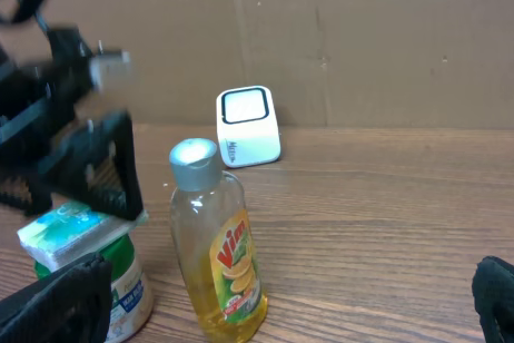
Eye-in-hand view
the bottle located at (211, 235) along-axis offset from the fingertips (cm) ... 12
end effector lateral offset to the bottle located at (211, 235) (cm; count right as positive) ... -6
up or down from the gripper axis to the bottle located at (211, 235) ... down
